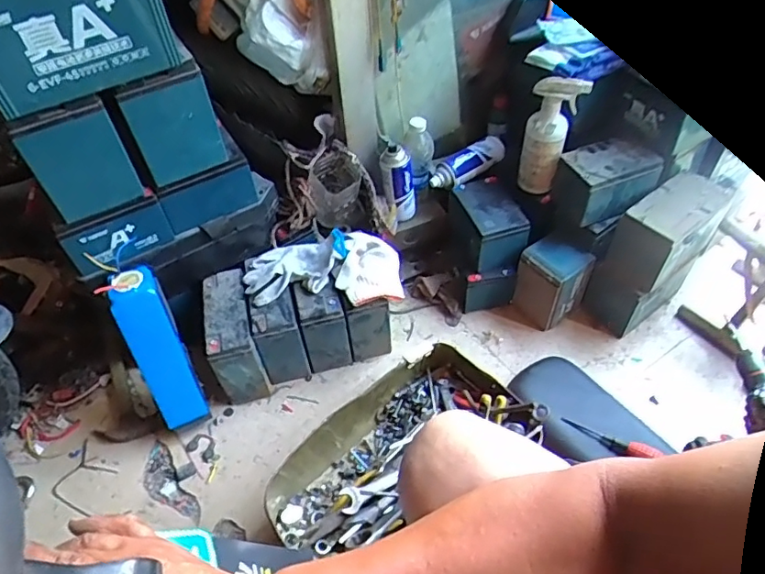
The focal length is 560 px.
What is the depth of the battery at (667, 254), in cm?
96.9
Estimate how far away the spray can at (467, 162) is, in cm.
110.9
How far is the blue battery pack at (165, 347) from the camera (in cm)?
93.3
